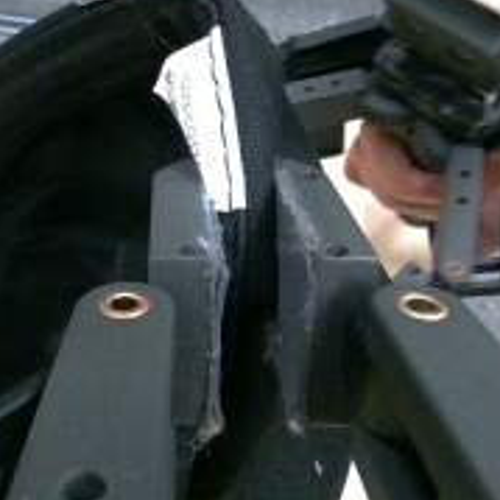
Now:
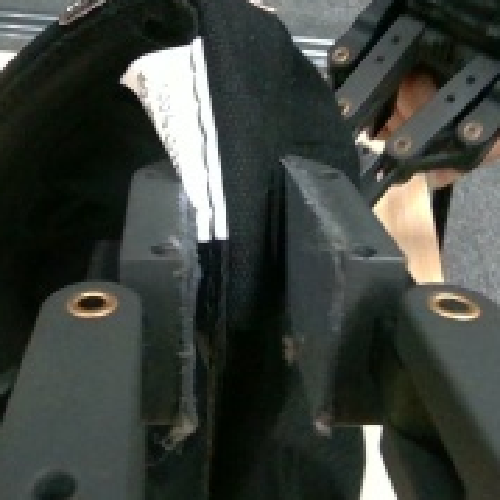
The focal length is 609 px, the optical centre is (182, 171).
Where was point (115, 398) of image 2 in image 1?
on the gripper
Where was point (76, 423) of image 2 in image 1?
on the gripper
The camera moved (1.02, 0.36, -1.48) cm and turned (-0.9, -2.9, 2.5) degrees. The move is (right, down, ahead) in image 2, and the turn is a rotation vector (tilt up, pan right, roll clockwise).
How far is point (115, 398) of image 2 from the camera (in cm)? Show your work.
In image 1: it moves with the camera, so can't triangulate
Estimated depth ≈ 5.7 cm
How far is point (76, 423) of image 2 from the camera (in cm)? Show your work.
In image 1: it moves with the camera, so can't triangulate
Estimated depth ≈ 5.4 cm
